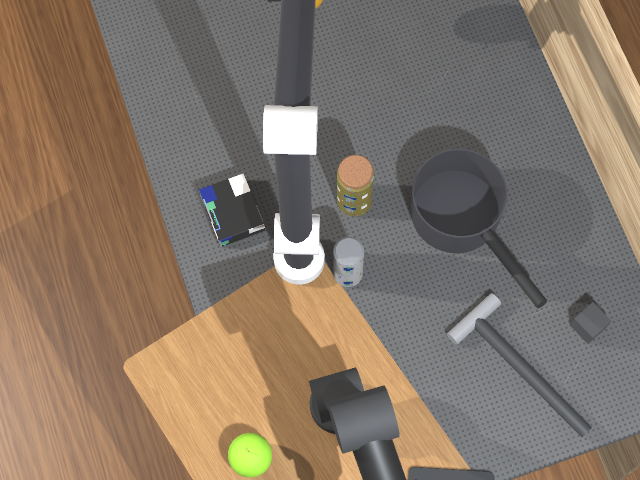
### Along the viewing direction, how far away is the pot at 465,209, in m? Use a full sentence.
The distance between the lens and the pot at 465,209 is 2.40 meters.

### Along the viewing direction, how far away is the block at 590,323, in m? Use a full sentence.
The distance between the lens and the block at 590,323 is 2.28 meters.

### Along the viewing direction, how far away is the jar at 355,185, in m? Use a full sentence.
The distance between the lens and the jar at 355,185 is 2.26 meters.

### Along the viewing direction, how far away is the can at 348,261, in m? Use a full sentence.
The distance between the lens and the can at 348,261 is 2.23 meters.

